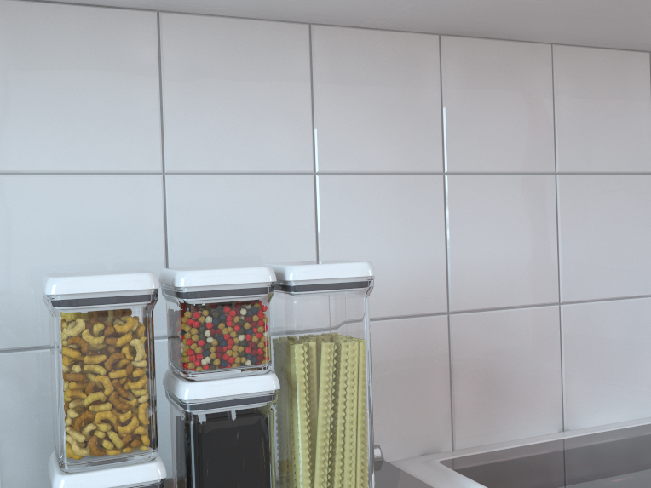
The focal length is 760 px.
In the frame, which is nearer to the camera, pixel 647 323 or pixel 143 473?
pixel 143 473

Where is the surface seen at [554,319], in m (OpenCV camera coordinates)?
(0.33, 0.11, 1.08)

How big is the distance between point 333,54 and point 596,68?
42cm

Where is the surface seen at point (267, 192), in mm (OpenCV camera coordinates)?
(-69, -61, 907)

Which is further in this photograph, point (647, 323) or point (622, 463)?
point (647, 323)

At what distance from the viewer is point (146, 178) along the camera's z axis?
85 cm

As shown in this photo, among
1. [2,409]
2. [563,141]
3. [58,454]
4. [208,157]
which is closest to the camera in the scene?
[58,454]

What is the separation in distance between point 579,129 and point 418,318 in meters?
0.38

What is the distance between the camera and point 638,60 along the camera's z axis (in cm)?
114

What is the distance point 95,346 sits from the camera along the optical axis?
2.05ft

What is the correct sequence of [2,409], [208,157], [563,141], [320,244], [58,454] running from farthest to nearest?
[563,141] > [320,244] > [208,157] > [2,409] > [58,454]

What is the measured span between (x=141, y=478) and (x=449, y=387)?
493mm

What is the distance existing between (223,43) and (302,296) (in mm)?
354

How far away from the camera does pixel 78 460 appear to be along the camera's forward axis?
621 mm

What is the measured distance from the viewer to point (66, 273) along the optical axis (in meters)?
0.68

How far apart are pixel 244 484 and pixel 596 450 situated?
51 cm

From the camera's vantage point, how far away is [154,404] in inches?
25.5

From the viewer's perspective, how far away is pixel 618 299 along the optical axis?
1131mm

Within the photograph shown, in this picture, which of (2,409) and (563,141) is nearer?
(2,409)

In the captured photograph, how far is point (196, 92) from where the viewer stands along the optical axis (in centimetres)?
87

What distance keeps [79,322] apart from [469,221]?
1.88 ft

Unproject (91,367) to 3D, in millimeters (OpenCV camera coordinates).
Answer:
(-194, 102, 625)

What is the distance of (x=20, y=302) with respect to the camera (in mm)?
797
